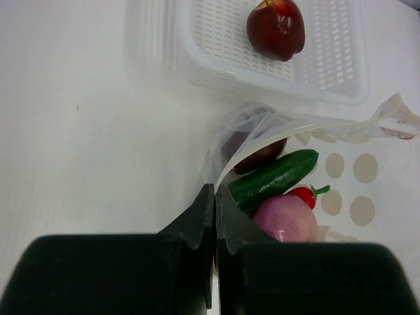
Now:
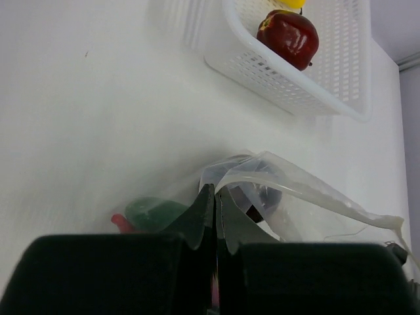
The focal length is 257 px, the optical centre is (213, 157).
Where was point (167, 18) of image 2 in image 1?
[142, 48]
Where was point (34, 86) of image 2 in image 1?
[39, 149]
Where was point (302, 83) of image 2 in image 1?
[278, 88]
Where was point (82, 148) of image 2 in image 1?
[89, 192]
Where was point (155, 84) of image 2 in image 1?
[142, 117]
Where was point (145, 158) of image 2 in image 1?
[145, 187]
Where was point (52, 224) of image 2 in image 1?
hidden
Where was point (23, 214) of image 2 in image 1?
hidden
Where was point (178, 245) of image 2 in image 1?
on the gripper
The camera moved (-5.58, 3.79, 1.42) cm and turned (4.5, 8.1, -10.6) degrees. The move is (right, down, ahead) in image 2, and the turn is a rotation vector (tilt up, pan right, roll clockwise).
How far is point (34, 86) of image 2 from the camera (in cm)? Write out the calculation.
Match in image 1: (39, 149)
Lens distortion: small
With the camera's turn undone = (39, 149) rotated by (-4.5, -8.1, 10.6) degrees = (-16, 130)
Disparity in x = -16 - 34 = -50 px
Pixels from centre = -16 - 213 = -229 px
Depth = (focal length × move right - pixels from centre × move ahead) / disparity = (257 × (-5.58) - (-229) × 1.42) / (-50) = (-1434.06 - (-325.18)) / (-50) = -1108.88 / (-50) = 22.2 cm
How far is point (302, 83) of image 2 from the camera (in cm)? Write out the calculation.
Match in image 1: (278, 88)
Lens distortion: small
With the camera's turn undone = (278, 88) rotated by (-4.5, -8.1, 10.6) degrees = (249, 120)
Disparity in x = 249 - 302 = -53 px
Pixels from centre = 249 - 213 = 36 px
Depth = (focal length × move right - pixels from centre × move ahead) / disparity = (257 × (-5.58) - 36 × 1.42) / (-53) = (-1434.06 - 51.12) / (-53) = -1485.18 / (-53) = 28.0 cm
